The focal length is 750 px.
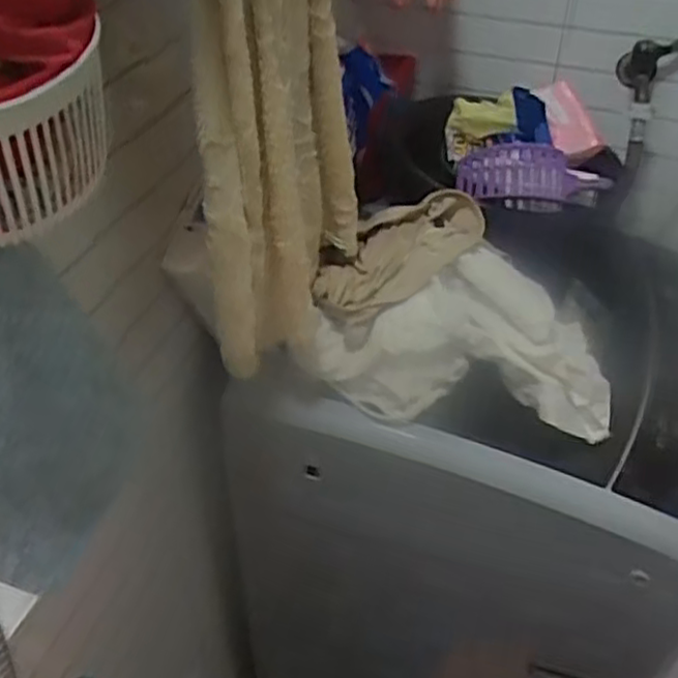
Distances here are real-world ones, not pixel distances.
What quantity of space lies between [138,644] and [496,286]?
870 millimetres

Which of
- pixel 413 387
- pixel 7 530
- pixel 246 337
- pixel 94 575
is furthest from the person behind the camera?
pixel 94 575

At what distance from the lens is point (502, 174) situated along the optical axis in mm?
865

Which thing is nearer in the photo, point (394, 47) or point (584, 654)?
point (584, 654)

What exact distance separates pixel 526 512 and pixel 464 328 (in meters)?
0.182

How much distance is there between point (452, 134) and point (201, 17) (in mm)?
510

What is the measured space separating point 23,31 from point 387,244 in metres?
0.486

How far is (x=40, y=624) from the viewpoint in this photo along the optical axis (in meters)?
1.200

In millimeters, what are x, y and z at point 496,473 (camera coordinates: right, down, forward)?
(148, 126, 702)

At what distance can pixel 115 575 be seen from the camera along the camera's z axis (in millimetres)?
1195

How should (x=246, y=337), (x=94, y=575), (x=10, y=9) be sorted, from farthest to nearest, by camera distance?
(x=94, y=575) > (x=246, y=337) > (x=10, y=9)

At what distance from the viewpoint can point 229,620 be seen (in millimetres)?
1206

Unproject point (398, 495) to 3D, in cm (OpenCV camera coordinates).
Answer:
(5.8, 15.4, 74.3)

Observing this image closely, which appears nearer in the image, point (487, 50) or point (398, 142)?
point (398, 142)

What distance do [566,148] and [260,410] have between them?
46.5cm

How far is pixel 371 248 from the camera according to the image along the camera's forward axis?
0.779 metres

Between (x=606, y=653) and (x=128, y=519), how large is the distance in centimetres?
70.3

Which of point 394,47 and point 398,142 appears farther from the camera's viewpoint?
point 394,47

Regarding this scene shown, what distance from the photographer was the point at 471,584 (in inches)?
31.64

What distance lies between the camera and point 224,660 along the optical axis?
1.228 m

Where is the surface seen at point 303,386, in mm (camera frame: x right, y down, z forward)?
(-34, 46, 724)

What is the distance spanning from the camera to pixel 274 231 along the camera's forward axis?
575 mm

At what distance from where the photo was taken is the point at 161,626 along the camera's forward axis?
1208 millimetres
